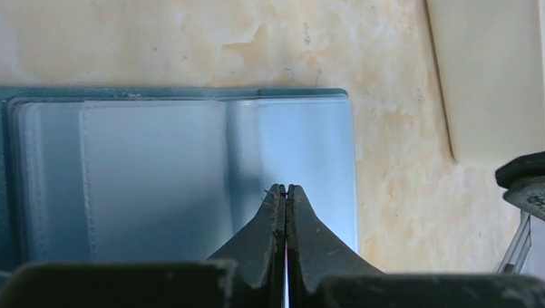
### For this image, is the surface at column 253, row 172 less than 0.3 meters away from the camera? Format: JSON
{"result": true}

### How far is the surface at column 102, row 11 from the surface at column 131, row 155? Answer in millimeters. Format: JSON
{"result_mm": 44}

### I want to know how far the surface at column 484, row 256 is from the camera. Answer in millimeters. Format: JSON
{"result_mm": 484}

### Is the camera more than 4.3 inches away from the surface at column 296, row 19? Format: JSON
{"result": true}

